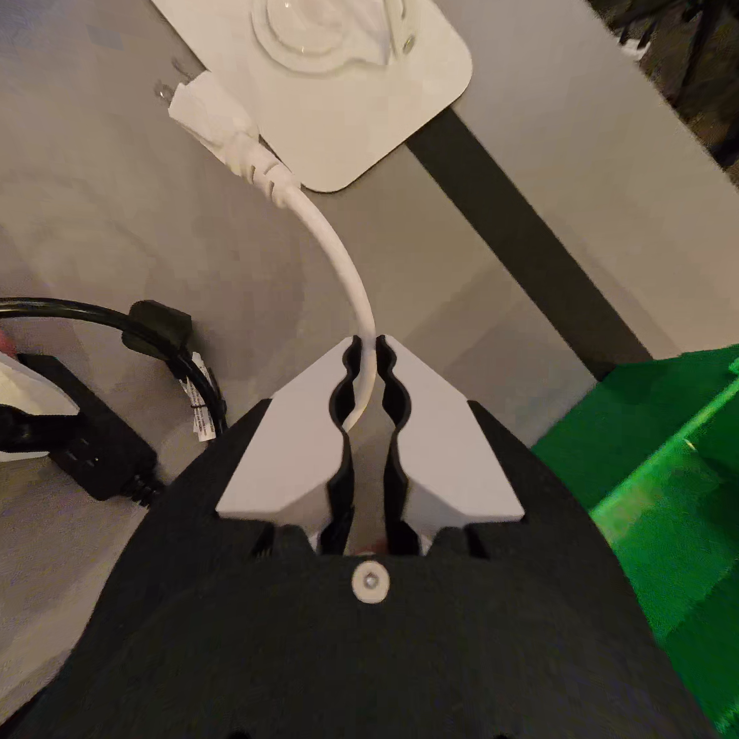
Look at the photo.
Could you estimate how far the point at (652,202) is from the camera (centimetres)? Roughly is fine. 25 centimetres
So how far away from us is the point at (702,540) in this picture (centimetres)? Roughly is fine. 25 centimetres
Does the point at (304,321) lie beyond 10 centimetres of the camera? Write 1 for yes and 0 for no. 1
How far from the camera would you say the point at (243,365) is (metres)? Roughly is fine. 0.24 metres
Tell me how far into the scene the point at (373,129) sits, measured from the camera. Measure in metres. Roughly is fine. 0.24 metres
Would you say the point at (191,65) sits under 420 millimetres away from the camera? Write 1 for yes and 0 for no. 1
